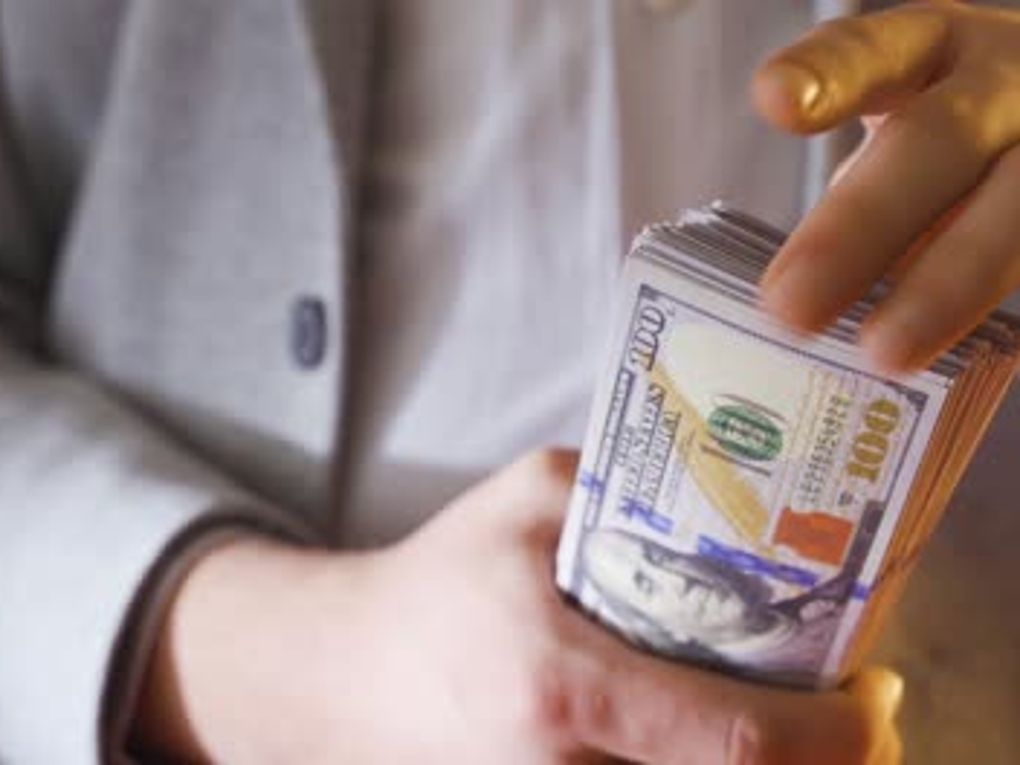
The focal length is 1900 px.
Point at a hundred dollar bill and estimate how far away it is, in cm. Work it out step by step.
Pixel: (754, 467)
Edge pixels: (749, 676), (766, 230)
Apparent size = √((766 − 749)² + (676 − 230)²) = 446 px
Actual size ≈ 9.0 cm
Distance from the camera = focal length × actual size / apparent size = 1900 × 9.0 / 446 = 38.3 cm
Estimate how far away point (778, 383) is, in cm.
37.1
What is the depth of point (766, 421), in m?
0.376
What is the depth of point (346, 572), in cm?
48.2
